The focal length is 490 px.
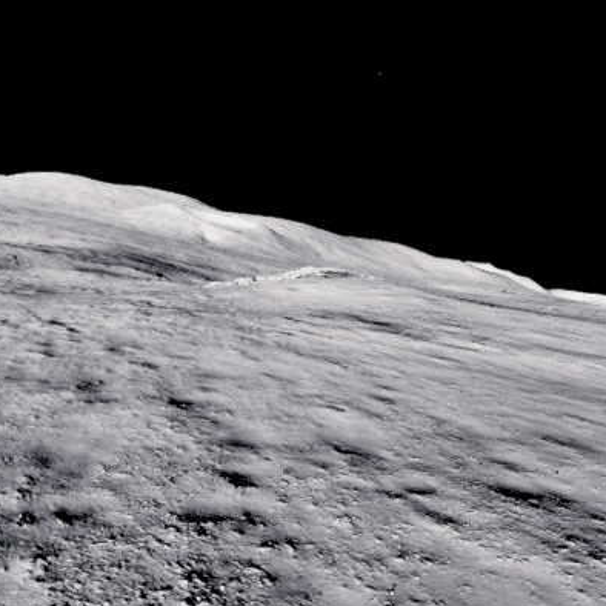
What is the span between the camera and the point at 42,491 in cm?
577

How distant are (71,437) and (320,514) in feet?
13.2

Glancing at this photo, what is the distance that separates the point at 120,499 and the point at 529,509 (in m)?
4.92

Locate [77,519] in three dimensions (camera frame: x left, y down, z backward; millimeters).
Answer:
(2378, 2256, -5267)

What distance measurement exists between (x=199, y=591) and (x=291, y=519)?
150cm

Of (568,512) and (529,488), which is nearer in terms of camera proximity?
(568,512)

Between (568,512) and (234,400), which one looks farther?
(234,400)

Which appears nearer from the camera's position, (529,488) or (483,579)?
(483,579)

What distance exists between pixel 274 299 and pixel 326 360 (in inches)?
547

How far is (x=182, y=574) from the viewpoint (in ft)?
14.9

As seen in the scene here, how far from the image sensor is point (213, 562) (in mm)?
4749

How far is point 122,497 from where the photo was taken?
5.79 metres

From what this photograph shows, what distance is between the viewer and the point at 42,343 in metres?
14.2

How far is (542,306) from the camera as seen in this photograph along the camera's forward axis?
38820 millimetres

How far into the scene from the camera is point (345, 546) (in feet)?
17.0

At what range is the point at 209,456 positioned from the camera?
7.15m

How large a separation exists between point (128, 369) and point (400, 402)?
248 inches

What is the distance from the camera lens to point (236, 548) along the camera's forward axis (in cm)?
500

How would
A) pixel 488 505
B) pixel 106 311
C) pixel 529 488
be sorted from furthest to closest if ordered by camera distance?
pixel 106 311 → pixel 529 488 → pixel 488 505

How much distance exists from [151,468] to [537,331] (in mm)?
20329

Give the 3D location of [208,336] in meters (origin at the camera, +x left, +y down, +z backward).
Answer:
(3.28, 1.11, -16.89)

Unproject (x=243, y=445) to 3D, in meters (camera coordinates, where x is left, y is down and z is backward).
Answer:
(0.92, 2.14, -7.62)

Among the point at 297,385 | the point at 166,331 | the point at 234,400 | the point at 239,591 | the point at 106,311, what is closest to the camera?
the point at 239,591
